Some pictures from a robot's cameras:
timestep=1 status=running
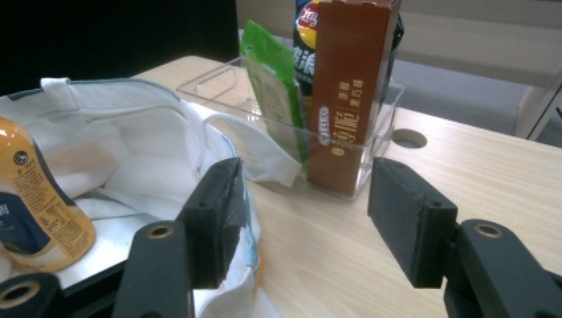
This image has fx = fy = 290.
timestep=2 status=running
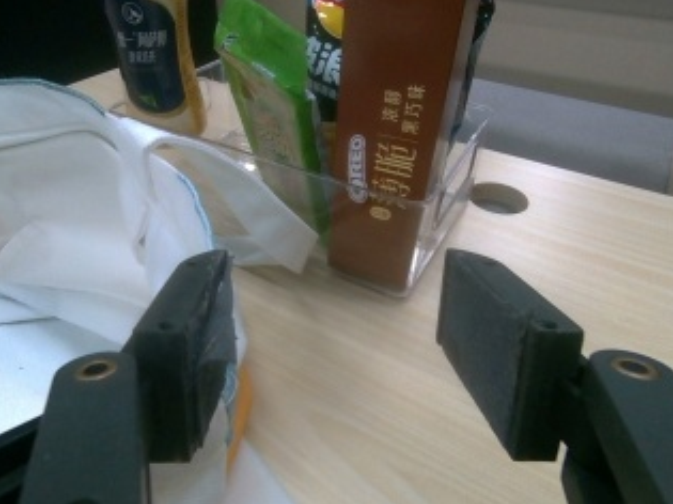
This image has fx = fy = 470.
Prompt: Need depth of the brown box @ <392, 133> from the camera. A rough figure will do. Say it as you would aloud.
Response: Two hundred forty-one millimetres

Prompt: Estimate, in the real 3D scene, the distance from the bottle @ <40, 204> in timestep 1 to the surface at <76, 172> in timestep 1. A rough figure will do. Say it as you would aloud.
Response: Ninety-eight millimetres

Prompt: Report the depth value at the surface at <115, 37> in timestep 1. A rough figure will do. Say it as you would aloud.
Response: One thousand two hundred ten millimetres

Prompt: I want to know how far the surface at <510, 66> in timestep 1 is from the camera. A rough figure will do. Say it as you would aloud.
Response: One thousand two hundred twenty-nine millimetres

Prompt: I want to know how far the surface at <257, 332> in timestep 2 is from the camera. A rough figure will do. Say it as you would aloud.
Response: Two hundred eighty-two millimetres

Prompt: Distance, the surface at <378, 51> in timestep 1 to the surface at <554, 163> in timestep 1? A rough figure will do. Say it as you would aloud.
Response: Three hundred eighteen millimetres

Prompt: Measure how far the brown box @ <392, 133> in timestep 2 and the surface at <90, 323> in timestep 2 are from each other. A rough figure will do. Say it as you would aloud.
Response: Two hundred millimetres

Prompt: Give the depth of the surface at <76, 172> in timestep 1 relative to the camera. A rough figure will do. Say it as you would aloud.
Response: Three hundred thirteen millimetres

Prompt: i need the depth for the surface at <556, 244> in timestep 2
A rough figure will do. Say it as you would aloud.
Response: Three hundred sixty-three millimetres

